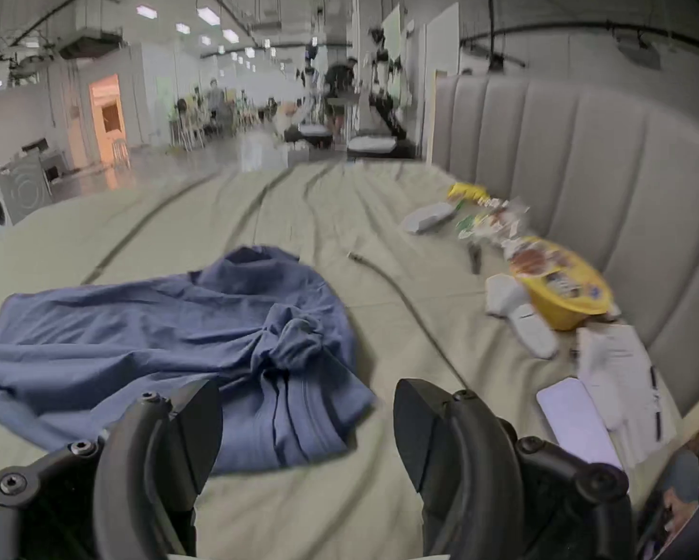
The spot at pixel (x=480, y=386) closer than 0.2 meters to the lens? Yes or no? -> no
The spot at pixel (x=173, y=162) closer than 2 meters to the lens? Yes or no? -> no
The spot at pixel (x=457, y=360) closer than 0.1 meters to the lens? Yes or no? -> no
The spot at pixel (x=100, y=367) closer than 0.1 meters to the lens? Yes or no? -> no
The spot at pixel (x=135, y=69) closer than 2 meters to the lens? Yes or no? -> no
